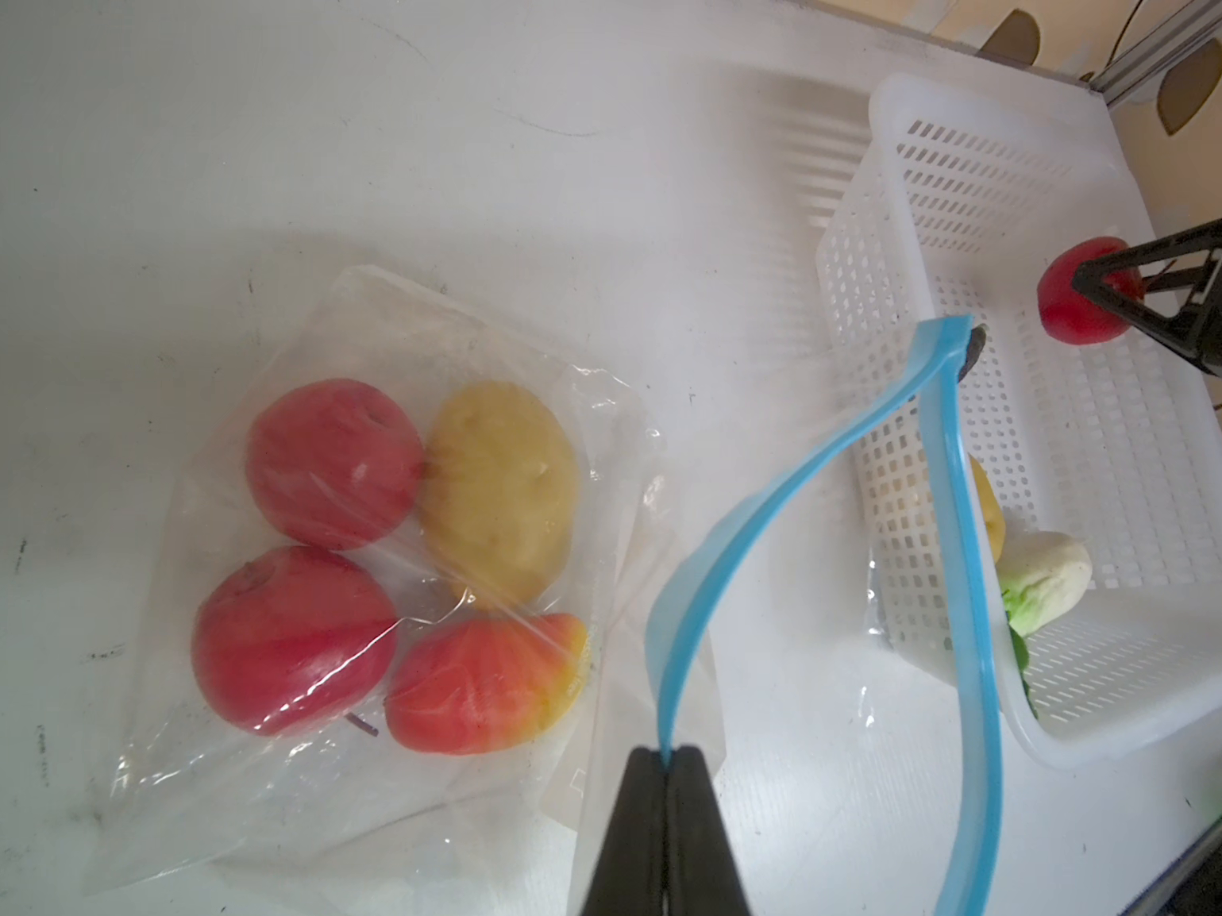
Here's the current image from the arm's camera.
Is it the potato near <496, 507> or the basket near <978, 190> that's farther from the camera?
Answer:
the basket
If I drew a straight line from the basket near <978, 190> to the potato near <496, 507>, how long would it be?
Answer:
roughly 38.4 cm
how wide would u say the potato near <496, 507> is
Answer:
roughly 6.4 cm
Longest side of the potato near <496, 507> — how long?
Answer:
roughly 9.5 cm
